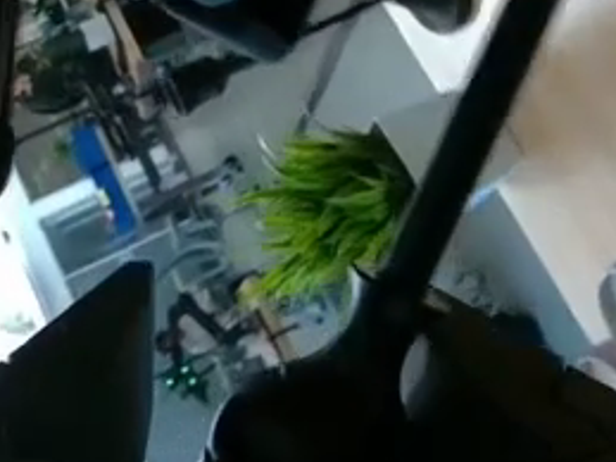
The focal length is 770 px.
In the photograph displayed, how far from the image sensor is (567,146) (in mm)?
455

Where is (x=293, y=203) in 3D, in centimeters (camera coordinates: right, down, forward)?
(-1.0, -1.6, 45.2)

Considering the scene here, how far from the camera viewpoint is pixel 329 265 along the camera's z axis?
444 millimetres

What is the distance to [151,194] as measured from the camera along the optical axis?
318.3cm

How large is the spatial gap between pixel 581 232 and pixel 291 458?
432 millimetres

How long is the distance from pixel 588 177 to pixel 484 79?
0.386m

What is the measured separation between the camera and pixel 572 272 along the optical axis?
1.686 ft

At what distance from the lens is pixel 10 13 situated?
0.362ft

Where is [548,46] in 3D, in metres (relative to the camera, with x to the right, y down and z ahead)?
(0.128, -0.100, 0.427)

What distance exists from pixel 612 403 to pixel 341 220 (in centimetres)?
36.8

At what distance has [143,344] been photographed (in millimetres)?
77

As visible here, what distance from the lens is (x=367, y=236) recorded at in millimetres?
436

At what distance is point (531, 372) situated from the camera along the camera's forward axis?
7.6cm

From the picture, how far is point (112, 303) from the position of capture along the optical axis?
86 millimetres

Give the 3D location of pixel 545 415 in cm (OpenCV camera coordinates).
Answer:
(2.0, 1.5, 6.9)

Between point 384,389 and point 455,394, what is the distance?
0.010 meters
